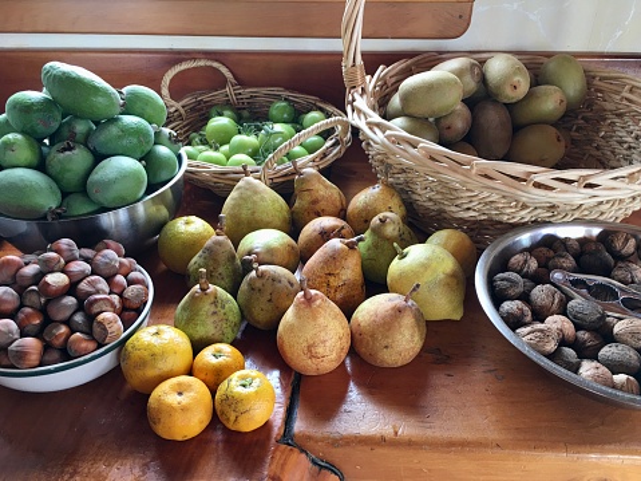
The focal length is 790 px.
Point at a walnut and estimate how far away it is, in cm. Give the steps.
Location: (539, 336)
Endpoints: (518, 328), (557, 345)
Span in pixels = sqrt((557 - 518)^2 + (345 - 328)^2) = 43 px
Physical span: about 3.9 cm
Distance from the camera = focal length * physical span / span in pixels = 790 * 3.9 / 43 = 71.7 cm
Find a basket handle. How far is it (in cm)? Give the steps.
Location: (300, 140)
Endpoints: (261, 169), (345, 118)
Span in pixels = sqrt((345 - 261)^2 + (169 - 118)^2) = 98 px
Physical span: about 11.9 cm
Distance from the camera = focal length * physical span / span in pixels = 790 * 11.9 / 98 = 95.9 cm
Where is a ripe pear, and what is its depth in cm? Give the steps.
Location: (313, 334)
Endpoints: (303, 278), (316, 374)
Span in pixels = sqrt((316 - 303)^2 + (374 - 278)^2) = 97 px
Physical span: about 9.2 cm
Distance from the camera = focal length * physical span / span in pixels = 790 * 9.2 / 97 = 74.9 cm
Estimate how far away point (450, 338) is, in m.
0.822
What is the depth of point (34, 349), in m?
0.707
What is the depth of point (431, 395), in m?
0.762
